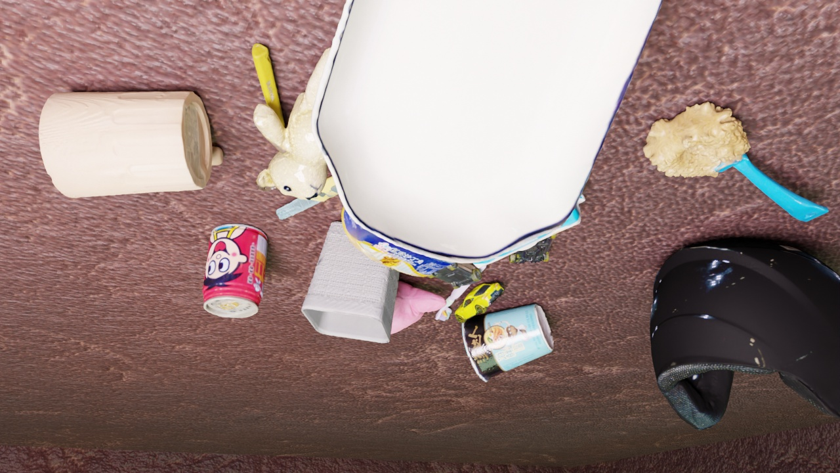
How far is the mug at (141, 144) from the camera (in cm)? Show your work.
Edge pixels: (40, 154), (221, 149)
Actual size across the line of sight ~ 15.2 cm
Size in pixels = sqrt((221 - 40)**2 + (154 - 149)**2) = 181 px
Focal length ~ 600 px
Distance from the camera = focal length * actual size / size in pixels = 600 * 15.2 / 181 = 50.4 cm
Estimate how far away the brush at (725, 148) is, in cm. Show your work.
Edge pixels: (643, 147), (827, 210)
Actual size across the line of sight ~ 18.9 cm
Size in pixels = sqrt((827 - 643)**2 + (210 - 147)**2) = 194 px
Distance from the camera = focal length * actual size / size in pixels = 600 * 18.9 / 194 = 58.5 cm
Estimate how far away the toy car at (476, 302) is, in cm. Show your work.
Edge pixels: (458, 321), (498, 282)
Actual size across the line of sight ~ 8.2 cm
Size in pixels = sqrt((498 - 458)**2 + (321 - 282)**2) = 56 px
Distance from the camera = focal length * actual size / size in pixels = 600 * 8.2 / 56 = 87.9 cm
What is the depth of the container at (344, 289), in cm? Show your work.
Edge pixels: (340, 222), (323, 334)
Actual size across the line of sight ~ 13.1 cm
Size in pixels = sqrt((340 - 323)**2 + (334 - 222)**2) = 113 px
Distance from the camera = focal length * actual size / size in pixels = 600 * 13.1 / 113 = 69.6 cm
